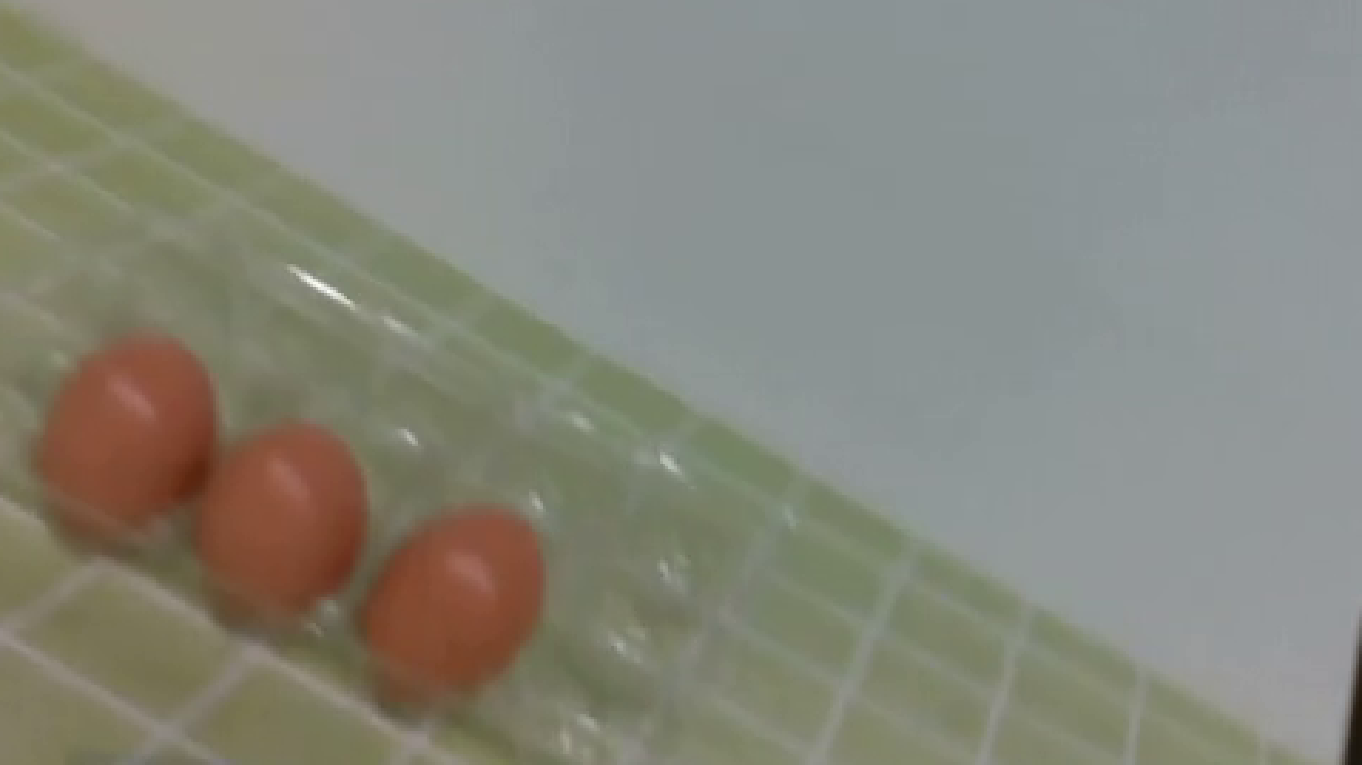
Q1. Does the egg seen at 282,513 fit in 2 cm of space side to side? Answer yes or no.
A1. No

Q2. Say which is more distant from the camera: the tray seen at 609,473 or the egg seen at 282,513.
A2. tray

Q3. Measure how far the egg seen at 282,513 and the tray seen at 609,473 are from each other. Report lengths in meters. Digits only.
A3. 0.168

